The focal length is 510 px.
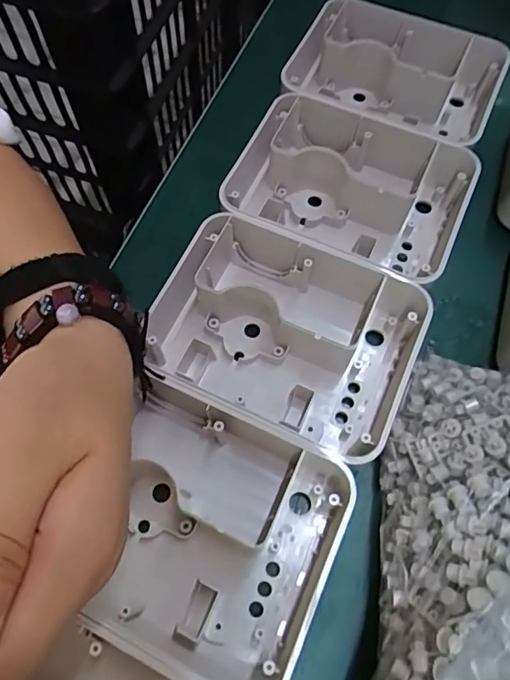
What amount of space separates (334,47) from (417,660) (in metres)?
0.341

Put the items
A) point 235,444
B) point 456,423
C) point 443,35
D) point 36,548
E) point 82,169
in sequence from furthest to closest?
point 82,169 → point 443,35 → point 235,444 → point 456,423 → point 36,548

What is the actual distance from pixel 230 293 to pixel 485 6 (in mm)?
340

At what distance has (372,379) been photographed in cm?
27.5

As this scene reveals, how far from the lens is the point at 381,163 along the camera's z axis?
0.321 metres

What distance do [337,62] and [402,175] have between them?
97 mm

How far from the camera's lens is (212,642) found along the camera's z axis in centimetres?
22.5

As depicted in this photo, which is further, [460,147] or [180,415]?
[460,147]

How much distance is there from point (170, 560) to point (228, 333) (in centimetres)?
11.9

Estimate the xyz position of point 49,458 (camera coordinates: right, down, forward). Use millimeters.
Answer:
(-53, 30, 130)

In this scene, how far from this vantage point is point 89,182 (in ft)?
1.606

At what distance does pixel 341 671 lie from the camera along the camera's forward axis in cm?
22.5

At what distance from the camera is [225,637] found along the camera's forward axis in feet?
0.746

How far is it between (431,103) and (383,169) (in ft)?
0.193

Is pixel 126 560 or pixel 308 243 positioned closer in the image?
pixel 126 560

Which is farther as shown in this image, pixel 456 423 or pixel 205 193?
pixel 205 193

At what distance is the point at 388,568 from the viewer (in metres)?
0.222

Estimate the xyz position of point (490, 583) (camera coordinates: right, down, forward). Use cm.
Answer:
(7.9, 8.2, 17.6)

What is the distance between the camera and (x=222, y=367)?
27.9cm

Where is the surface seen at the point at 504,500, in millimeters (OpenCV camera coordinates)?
(92, 59, 191)

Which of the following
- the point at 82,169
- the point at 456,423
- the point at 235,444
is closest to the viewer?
the point at 456,423

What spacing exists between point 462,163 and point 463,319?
0.092m

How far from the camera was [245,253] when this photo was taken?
0.955ft
